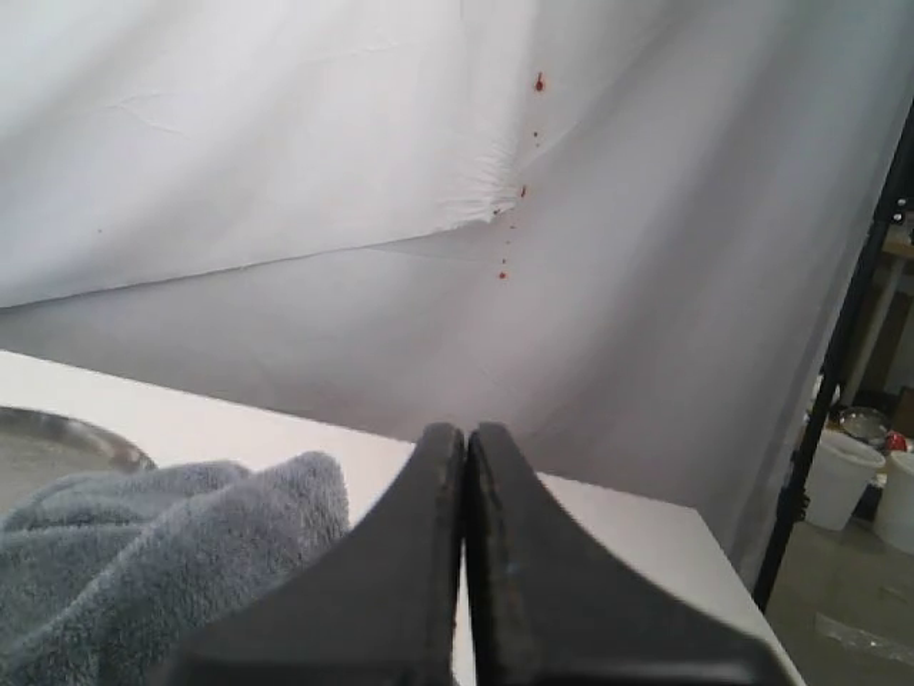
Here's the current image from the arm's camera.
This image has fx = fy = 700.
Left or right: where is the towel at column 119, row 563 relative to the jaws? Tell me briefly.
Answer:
left
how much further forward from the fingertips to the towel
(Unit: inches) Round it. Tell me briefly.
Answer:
The towel: 6 inches.
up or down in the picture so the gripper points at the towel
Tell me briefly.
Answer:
Down, in the camera frame.
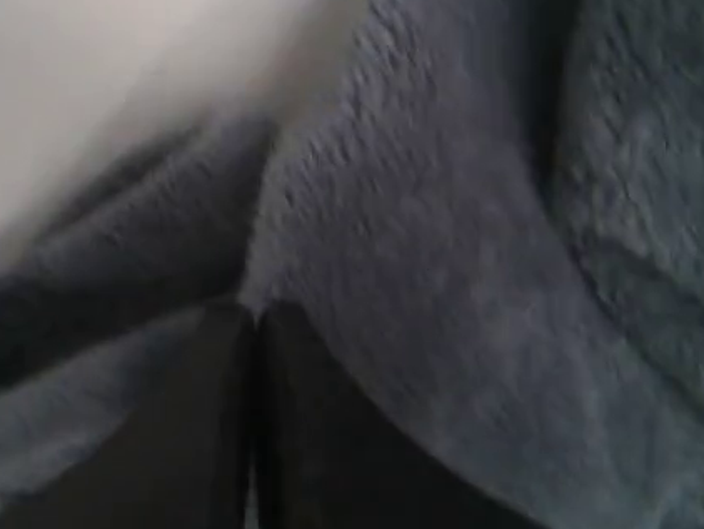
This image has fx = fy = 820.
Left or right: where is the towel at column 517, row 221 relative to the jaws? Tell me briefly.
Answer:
right
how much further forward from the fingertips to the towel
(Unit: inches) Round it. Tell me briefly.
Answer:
The towel: 2 inches.
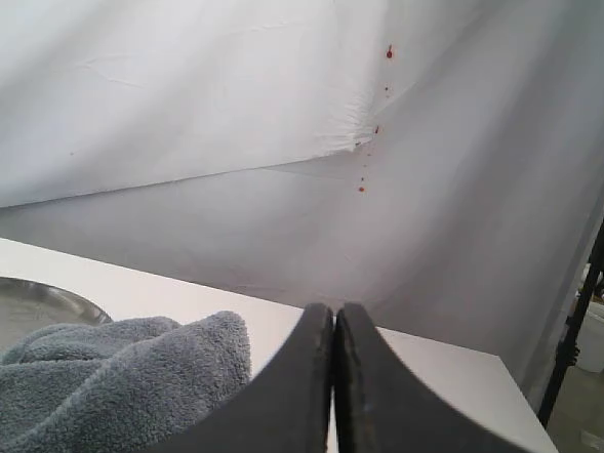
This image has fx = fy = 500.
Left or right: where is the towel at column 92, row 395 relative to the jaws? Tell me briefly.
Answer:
left
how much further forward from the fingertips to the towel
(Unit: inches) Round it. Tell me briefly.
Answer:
The towel: 6 inches.
